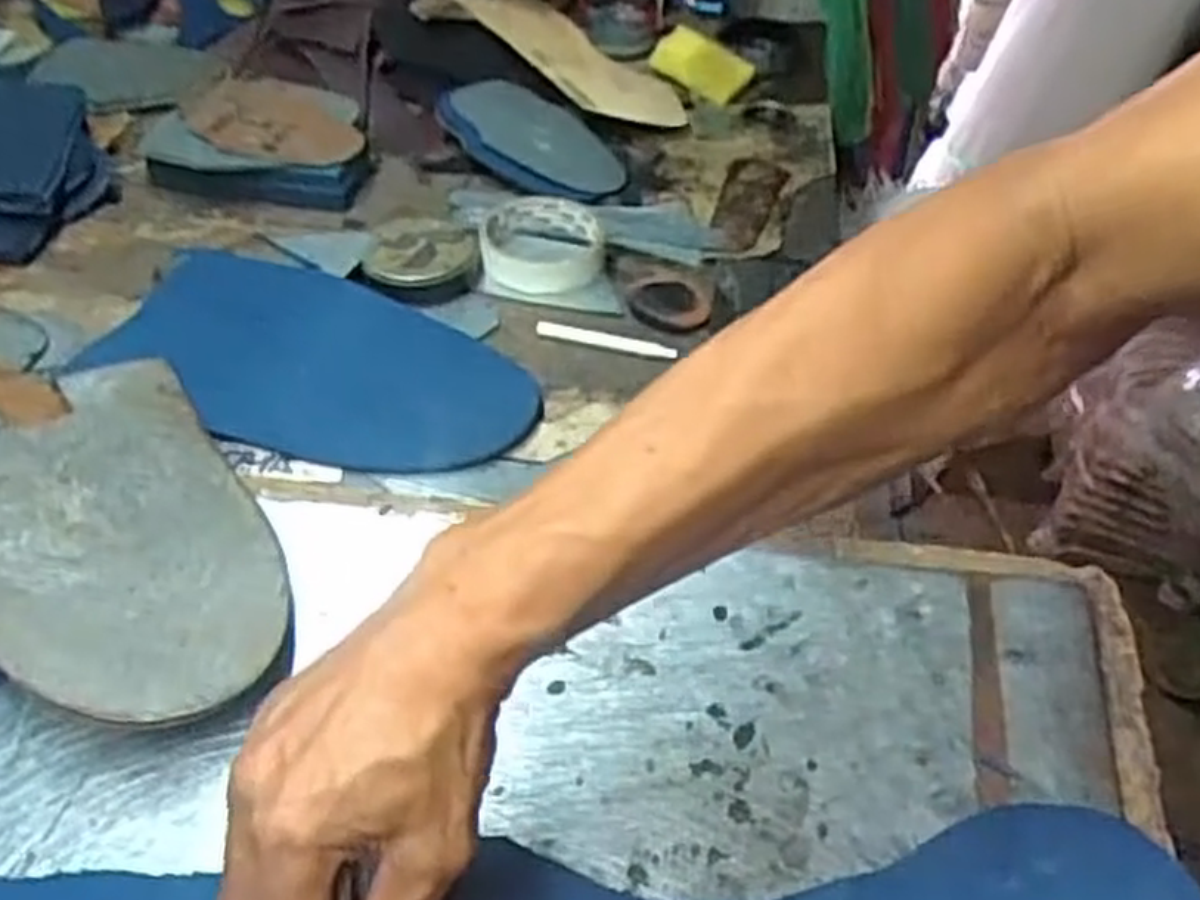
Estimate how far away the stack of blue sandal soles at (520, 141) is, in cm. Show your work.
Edge pixels: (439, 97), (623, 189)
Actual size: about 16.3 cm
Apparent size = sqrt((623 - 439)^2 + (189 - 97)^2) = 206 px
Focal length: about 1110 px
Distance from the camera = focal length * actual size / apparent size = 1110 * 16.3 / 206 = 87.8 cm
